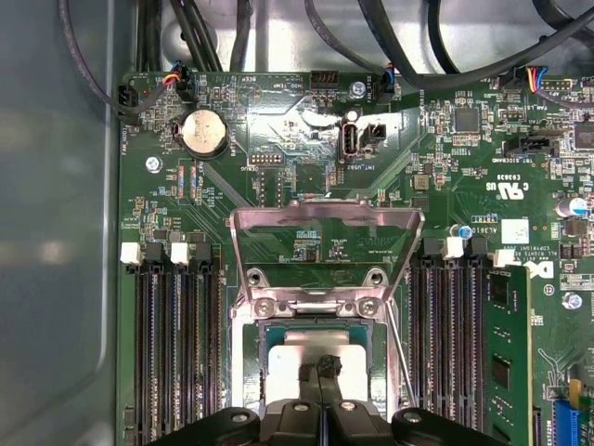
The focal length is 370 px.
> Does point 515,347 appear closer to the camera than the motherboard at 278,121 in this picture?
yes
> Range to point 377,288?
16.8 cm
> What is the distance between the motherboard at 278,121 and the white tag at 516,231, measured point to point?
12.4 cm
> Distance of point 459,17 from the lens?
18.9 cm
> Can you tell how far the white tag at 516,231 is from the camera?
17.3 cm
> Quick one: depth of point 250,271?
16.9 cm
